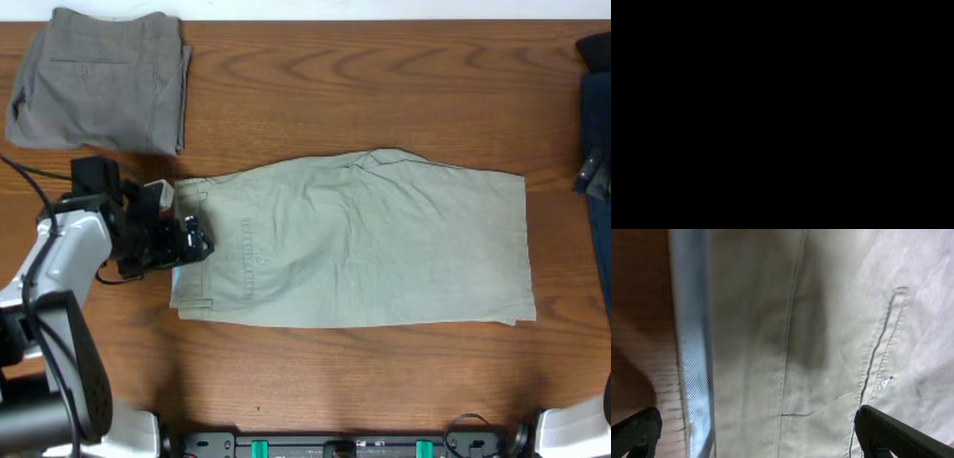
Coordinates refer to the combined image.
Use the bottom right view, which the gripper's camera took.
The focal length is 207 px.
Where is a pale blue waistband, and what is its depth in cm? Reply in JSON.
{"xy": [694, 357], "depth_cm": 9.9}
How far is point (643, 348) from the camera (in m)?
0.092
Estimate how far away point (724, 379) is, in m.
0.109
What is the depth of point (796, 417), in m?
0.133
